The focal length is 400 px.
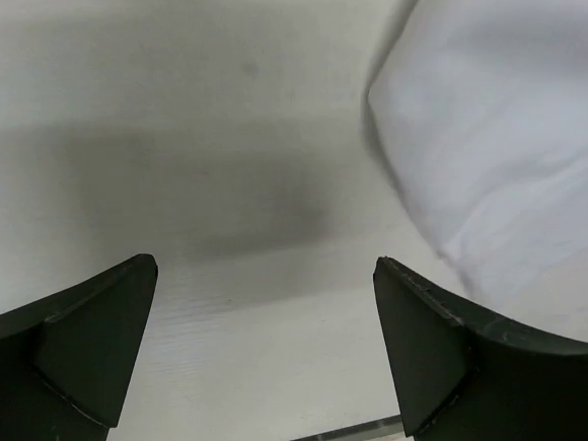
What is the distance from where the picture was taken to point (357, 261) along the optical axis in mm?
215

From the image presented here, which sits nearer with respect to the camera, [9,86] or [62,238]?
[9,86]

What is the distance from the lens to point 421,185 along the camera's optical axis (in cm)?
19.4

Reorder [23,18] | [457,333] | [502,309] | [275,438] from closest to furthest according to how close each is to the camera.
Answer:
[457,333] → [23,18] → [502,309] → [275,438]

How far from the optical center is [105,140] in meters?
0.141

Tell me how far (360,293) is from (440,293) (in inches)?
5.15

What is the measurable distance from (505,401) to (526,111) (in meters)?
0.161

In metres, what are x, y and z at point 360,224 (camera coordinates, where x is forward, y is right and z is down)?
(0.199, 0.033, 0.002)

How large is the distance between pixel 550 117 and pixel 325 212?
0.378 ft

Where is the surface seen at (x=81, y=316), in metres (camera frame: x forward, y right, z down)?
(0.094, -0.051, 0.023)

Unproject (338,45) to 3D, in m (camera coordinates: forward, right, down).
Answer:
(0.143, 0.016, -0.063)

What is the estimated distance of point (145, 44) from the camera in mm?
126

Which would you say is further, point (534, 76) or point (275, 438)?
point (275, 438)

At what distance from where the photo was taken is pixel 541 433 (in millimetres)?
60

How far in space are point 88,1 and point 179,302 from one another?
137 mm

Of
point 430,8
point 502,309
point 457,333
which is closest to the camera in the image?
point 457,333

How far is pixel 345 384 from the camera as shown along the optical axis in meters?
0.299

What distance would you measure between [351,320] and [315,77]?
6.10 inches

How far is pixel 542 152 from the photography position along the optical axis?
0.203 m

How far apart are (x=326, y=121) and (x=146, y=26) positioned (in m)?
0.074

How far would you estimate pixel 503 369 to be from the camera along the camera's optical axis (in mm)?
65

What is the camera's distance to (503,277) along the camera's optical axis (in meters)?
0.264

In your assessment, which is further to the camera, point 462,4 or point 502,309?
point 502,309
